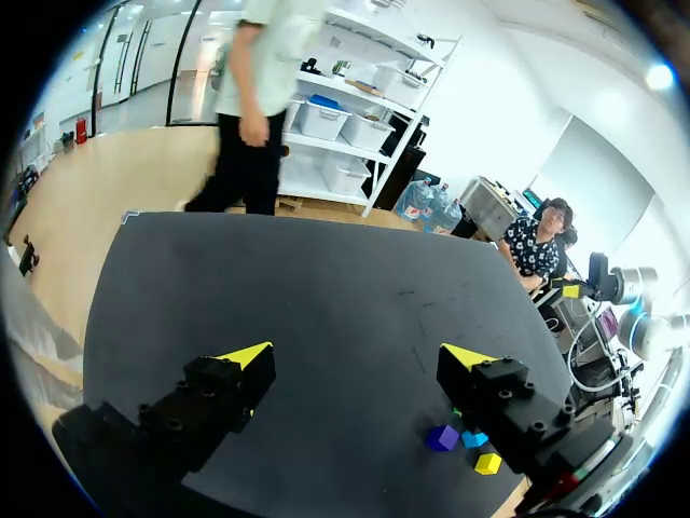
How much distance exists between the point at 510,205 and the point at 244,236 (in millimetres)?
2720

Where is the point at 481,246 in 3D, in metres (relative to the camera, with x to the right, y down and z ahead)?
(0.471, -0.064, 0.756)

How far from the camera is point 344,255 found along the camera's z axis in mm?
414

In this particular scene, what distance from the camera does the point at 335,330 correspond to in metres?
0.307

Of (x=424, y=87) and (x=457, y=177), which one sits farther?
(x=457, y=177)

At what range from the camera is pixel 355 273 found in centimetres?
39.5

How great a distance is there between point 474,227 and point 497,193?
1.776 feet

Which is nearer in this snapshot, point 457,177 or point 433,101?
point 433,101

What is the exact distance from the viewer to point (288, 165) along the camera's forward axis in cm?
161.9

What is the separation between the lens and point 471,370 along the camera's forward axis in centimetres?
7.4

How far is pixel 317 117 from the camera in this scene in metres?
1.144

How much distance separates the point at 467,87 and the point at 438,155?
860 millimetres

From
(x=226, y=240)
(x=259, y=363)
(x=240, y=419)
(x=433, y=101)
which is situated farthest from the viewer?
(x=433, y=101)

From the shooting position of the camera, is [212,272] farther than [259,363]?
Yes

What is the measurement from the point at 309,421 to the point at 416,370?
17.8 cm

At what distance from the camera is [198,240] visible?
0.294 m

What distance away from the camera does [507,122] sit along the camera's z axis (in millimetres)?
1854

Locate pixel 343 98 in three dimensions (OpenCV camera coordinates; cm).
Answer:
(-9.2, -125.8, 140.0)

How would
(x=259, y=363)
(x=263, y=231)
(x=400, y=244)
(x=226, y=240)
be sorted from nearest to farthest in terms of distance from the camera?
1. (x=259, y=363)
2. (x=226, y=240)
3. (x=263, y=231)
4. (x=400, y=244)

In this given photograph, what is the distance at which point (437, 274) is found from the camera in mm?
502

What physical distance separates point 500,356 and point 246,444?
1.660ft

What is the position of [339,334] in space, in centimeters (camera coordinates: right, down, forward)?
(-2.3, 9.8, 30.5)

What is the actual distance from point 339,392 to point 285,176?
5.153 ft
